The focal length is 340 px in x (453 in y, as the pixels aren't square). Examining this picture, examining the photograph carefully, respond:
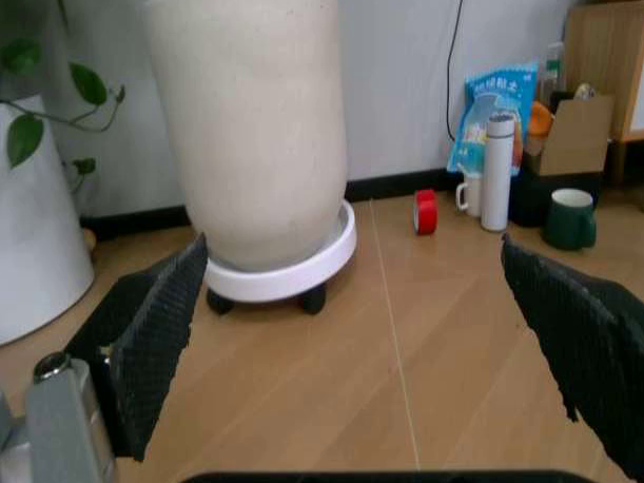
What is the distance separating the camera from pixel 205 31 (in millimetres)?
565

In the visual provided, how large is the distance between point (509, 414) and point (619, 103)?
68.7 centimetres

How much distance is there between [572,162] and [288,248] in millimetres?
744

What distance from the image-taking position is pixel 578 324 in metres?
0.092

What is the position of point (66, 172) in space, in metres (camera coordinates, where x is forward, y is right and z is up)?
(1.208, -0.923, 0.187)

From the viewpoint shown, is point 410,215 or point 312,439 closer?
point 312,439

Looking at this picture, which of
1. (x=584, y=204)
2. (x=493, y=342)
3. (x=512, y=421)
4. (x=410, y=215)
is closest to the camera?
(x=512, y=421)

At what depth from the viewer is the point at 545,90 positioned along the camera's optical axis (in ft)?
3.286

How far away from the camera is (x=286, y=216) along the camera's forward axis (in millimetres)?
676

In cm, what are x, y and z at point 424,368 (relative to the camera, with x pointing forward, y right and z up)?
(62.8, 18.7, -17.5)

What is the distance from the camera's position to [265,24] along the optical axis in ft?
1.873

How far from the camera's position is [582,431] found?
0.512m

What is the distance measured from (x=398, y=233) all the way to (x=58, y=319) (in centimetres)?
96.1

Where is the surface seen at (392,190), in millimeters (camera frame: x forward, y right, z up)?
(1207, 247, 135)

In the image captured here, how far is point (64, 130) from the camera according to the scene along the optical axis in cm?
118.0

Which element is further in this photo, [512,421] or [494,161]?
[494,161]

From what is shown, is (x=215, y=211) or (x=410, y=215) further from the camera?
(x=410, y=215)

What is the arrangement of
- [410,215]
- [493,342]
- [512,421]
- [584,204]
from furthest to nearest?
1. [410,215]
2. [584,204]
3. [493,342]
4. [512,421]

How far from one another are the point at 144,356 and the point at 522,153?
1047mm

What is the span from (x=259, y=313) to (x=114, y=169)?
803 millimetres

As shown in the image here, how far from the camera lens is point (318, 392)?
2.020 feet

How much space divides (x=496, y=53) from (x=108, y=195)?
1.395 meters

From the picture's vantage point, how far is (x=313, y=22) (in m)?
0.610
